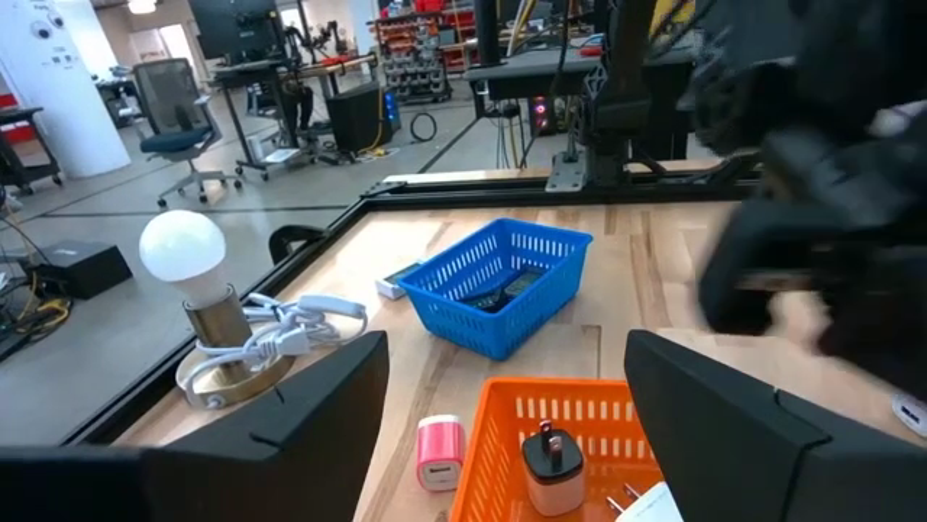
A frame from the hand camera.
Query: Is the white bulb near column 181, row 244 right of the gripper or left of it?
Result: Hmm, left.
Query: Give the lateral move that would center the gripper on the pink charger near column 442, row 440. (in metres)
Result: Estimate: 0.026 m to the left.
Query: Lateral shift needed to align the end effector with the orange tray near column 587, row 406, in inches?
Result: I'd say 2.3 in to the right.
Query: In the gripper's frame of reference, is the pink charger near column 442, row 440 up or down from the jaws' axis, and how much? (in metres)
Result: It's 0.139 m down in the gripper's frame.
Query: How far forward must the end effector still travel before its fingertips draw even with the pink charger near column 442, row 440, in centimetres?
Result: 13.2 cm along the approach axis.
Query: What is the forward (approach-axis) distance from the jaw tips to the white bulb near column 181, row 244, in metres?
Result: 0.234 m or so.
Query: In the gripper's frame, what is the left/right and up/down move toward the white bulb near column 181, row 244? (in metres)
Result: The gripper should go 0.224 m to the left and 0.048 m down.
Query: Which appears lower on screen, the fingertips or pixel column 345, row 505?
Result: In the photo, pixel column 345, row 505 appears lower than the fingertips.
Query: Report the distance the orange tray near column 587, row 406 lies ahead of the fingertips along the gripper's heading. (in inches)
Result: Estimated 5.0 in.
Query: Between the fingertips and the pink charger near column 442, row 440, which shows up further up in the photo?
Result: In the photo, the fingertips appear further up.
